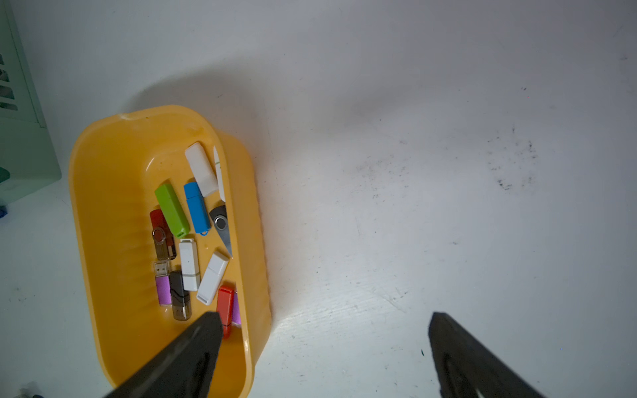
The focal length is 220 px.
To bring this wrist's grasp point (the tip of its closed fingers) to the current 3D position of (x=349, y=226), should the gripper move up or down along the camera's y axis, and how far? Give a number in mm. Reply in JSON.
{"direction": "up", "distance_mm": 25}

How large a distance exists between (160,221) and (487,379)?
0.297 meters

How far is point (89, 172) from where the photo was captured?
0.214 metres

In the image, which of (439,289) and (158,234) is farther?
(158,234)

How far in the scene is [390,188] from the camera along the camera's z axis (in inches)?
8.09

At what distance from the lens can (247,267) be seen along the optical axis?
19.0cm

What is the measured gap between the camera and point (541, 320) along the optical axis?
191mm

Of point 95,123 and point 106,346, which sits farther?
point 106,346

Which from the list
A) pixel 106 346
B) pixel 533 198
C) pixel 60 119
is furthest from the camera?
pixel 60 119

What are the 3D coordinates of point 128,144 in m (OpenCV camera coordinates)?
(-0.189, -0.050, 0.223)

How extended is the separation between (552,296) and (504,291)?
36 millimetres

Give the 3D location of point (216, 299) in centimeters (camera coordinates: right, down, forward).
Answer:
(-11.4, 10.6, 25.0)

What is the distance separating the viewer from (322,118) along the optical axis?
21.2cm

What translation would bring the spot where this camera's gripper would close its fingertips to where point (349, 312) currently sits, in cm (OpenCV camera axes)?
(3.1, 5.6, 12.8)

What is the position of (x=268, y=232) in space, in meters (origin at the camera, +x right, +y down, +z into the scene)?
(-0.052, 0.033, 0.233)

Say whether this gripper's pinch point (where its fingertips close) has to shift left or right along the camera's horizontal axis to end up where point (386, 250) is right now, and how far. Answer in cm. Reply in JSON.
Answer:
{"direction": "right", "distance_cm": 6.4}

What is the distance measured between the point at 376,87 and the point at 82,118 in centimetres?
34.0

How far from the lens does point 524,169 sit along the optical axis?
7.23 inches

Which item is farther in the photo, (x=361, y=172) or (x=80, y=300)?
(x=80, y=300)

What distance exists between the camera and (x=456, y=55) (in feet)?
0.612

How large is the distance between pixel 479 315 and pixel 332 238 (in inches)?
5.71

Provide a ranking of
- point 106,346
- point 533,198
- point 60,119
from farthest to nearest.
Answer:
point 60,119, point 106,346, point 533,198

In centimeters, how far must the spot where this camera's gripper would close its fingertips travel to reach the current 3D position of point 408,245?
13.9

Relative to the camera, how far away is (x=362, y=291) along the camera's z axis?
21.9 centimetres

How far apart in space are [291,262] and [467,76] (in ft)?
0.730

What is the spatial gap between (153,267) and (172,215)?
71 millimetres

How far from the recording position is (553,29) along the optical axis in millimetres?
172
